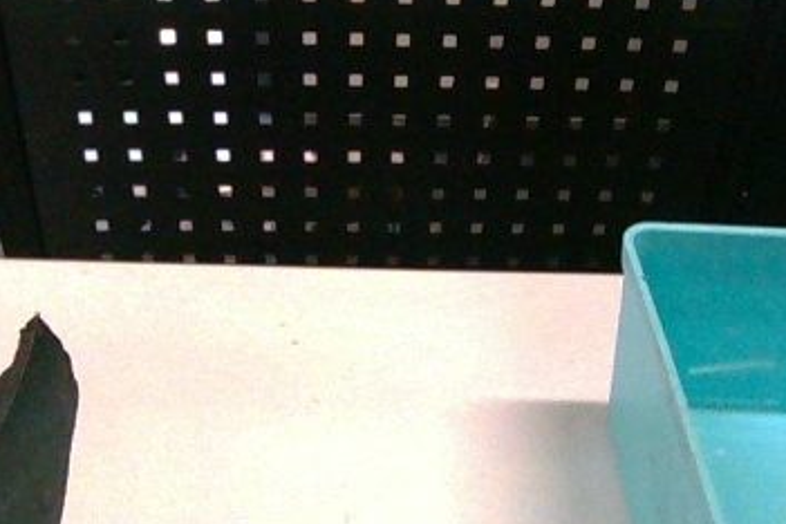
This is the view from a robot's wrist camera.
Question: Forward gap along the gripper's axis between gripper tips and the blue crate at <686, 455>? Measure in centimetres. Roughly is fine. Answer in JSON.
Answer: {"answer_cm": 13}

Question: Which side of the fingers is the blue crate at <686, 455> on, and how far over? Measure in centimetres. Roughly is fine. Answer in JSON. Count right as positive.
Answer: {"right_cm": 9}

